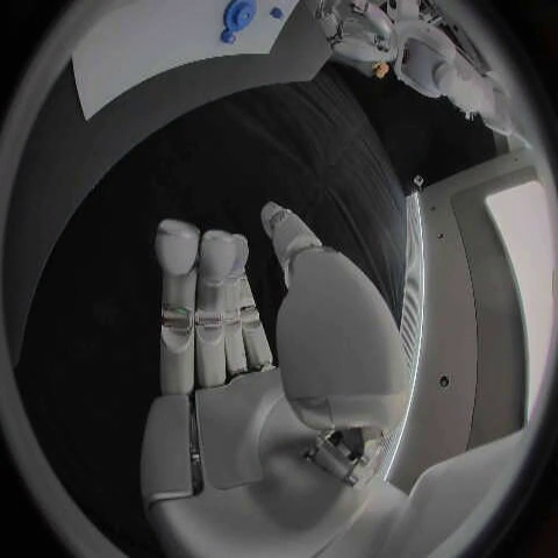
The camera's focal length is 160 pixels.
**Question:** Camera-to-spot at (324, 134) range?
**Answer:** 98.6 centimeters

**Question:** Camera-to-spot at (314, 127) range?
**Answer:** 92.6 centimeters

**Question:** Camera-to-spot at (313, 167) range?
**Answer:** 85.6 centimeters

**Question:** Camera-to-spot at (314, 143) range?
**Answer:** 89.7 centimeters

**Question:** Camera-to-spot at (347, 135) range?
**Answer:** 119.9 centimeters

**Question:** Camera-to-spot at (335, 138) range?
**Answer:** 106.1 centimeters

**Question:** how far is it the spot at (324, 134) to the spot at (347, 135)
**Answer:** 44.9 centimeters

